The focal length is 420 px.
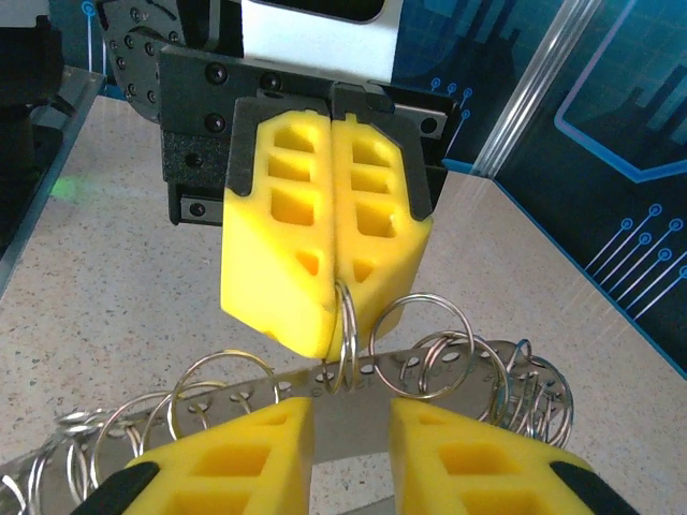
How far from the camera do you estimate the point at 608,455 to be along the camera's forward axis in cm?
37.0

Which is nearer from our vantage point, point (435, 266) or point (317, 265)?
point (317, 265)

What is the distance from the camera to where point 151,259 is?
371 millimetres

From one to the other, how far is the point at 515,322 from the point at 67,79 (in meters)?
0.670

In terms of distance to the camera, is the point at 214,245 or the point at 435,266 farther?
the point at 435,266

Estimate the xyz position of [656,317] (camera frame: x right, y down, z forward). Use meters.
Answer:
(0.439, 0.078, 0.586)

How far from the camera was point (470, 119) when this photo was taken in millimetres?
841

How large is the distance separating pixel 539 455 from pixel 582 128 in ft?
2.637

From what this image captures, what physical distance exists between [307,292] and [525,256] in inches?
24.01

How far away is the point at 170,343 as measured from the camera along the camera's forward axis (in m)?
0.310

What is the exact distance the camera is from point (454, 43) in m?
0.732

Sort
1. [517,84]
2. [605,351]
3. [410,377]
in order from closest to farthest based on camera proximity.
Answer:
1. [410,377]
2. [605,351]
3. [517,84]

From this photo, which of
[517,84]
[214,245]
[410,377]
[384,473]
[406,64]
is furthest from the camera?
[517,84]

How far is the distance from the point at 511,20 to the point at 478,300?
54.3 cm

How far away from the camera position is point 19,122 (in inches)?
13.66

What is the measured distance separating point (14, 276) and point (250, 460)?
0.333 metres

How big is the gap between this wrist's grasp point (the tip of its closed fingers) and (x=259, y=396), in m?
0.026

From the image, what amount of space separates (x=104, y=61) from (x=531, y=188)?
2.491 ft

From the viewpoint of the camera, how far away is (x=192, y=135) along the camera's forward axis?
0.135 m

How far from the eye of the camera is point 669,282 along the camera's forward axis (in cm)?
57.6

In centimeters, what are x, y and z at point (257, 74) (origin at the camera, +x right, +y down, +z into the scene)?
(-2.7, -5.7, 12.6)

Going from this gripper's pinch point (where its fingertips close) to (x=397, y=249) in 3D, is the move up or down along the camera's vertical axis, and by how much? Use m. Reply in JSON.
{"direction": "up", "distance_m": 0.037}

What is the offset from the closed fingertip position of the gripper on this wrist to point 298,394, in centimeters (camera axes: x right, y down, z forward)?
(-1.3, -0.2, 1.2)

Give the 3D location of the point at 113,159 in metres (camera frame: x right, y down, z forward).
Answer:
(-0.261, -0.115, 0.469)

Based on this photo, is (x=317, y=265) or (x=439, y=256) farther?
(x=439, y=256)

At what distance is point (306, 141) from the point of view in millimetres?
113

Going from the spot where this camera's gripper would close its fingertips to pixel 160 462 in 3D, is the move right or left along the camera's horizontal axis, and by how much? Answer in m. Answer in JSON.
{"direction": "left", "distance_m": 0.029}
